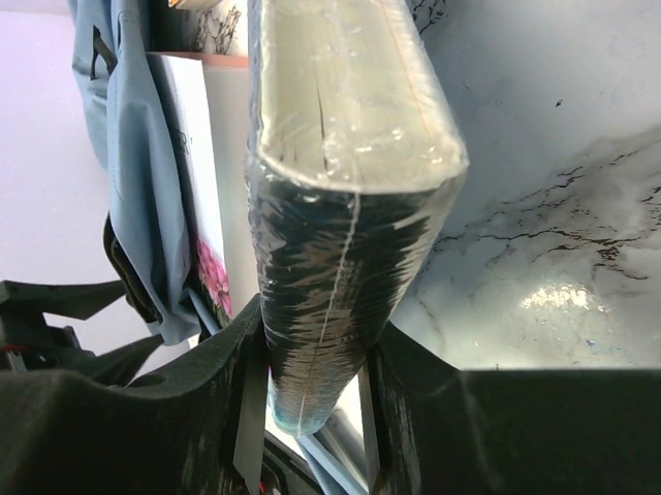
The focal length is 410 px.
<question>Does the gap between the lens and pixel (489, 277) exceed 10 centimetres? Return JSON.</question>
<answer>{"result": true}</answer>
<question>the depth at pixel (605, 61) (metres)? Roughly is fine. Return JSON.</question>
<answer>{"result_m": 0.11}</answer>
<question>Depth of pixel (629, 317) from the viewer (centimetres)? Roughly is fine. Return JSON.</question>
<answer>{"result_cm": 12}</answer>
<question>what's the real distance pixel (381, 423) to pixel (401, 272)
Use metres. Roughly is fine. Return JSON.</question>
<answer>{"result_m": 0.03}</answer>
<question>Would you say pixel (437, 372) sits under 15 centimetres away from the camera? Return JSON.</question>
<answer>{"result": true}</answer>
